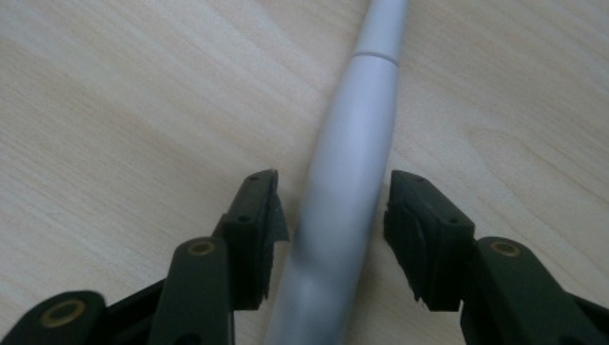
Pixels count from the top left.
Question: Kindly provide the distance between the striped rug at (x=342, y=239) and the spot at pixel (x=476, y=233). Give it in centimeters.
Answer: Not in this picture

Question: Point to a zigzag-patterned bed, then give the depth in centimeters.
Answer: Not found

